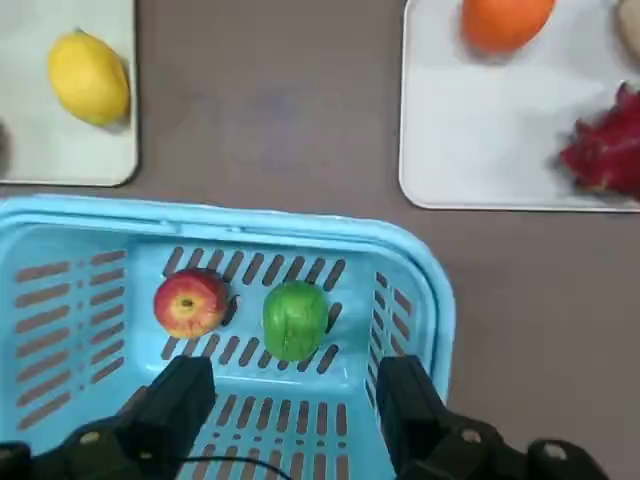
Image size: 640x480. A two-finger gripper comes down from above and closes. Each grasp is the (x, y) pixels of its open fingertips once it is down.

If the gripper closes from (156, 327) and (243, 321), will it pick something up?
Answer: No

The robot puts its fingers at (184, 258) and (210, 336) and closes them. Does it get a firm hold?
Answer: Yes

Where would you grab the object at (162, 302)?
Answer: [[194, 339], [195, 256]]

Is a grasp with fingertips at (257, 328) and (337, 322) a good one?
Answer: Yes

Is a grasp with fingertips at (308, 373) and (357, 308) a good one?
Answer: No

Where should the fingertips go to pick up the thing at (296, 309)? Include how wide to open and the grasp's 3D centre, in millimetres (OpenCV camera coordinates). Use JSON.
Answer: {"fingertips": [[259, 314], [333, 312]], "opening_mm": 72, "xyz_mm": [-26, 67, 375]}

